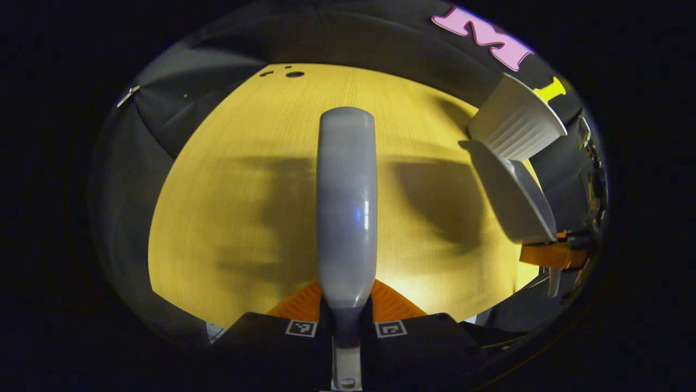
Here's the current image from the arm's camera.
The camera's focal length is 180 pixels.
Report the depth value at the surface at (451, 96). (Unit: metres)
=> Around 0.444 metres.
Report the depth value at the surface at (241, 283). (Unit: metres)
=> Around 0.155 metres.
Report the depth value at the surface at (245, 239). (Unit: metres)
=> Around 0.176 metres.
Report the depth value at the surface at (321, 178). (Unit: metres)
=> Around 0.105 metres.
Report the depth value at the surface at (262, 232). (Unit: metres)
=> Around 0.184 metres.
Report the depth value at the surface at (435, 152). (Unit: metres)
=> Around 0.286 metres.
